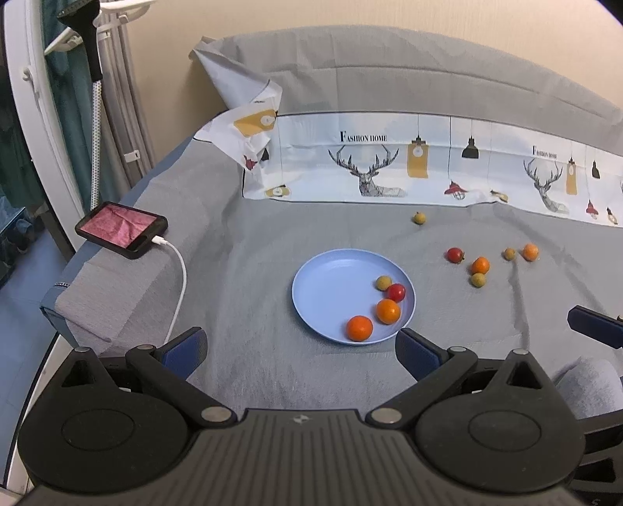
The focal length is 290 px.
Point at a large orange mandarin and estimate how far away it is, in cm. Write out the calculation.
Location: (360, 325)
Opposite edges: (359, 315), (359, 341)
Apparent size = 341 - 315 = 26 px
Actual size ≈ 3.7 cm
Depth = focal length × actual size / apparent size = 290 × 3.7 / 26 = 41.3 cm
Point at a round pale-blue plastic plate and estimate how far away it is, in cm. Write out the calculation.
Location: (334, 289)
Opposite edges: (292, 297), (415, 297)
Apparent size = 415 - 292 = 123 px
Actual size ≈ 19.4 cm
Depth = focal length × actual size / apparent size = 290 × 19.4 / 123 = 45.7 cm
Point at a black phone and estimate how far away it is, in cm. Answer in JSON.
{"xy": [126, 231], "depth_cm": 33.3}
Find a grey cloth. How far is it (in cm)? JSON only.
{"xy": [243, 250], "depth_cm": 55.4}
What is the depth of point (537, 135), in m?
0.607
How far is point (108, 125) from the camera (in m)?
0.673
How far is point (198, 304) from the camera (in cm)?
39.5
